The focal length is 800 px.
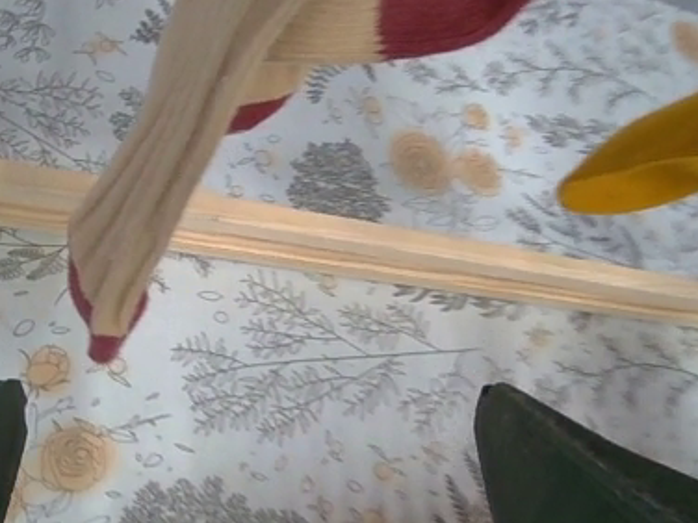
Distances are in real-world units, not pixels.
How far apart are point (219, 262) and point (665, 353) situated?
28.7cm

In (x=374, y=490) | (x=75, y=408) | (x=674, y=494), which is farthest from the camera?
(x=374, y=490)

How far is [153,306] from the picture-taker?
1.170ft

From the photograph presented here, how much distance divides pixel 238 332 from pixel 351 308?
0.064 meters

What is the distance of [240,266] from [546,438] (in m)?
0.281

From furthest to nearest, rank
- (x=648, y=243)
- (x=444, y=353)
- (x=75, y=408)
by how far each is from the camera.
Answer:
(x=648, y=243), (x=444, y=353), (x=75, y=408)

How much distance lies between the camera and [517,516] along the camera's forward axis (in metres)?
0.130

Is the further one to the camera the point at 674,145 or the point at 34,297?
the point at 34,297

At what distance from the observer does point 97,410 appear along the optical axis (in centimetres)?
32.8

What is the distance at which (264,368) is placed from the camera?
373mm

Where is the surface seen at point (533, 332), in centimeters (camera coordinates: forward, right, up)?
(45.9, 10.2, -4.1)

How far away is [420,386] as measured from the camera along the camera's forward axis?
0.411 metres

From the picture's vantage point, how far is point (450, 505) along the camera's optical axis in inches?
15.56

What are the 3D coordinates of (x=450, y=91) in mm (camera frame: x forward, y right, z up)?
(494, 59, 102)

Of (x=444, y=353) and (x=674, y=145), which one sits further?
(x=444, y=353)

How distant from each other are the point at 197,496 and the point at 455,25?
22.9 centimetres

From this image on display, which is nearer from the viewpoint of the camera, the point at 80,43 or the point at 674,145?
the point at 674,145

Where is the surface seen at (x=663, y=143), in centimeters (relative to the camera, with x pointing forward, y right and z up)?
(29.1, 10.8, 4.1)

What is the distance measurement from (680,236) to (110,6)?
1.263 feet

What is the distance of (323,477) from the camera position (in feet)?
1.206

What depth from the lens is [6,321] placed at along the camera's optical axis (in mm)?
322

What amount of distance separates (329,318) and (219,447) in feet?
0.288

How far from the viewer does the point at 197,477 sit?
339 mm
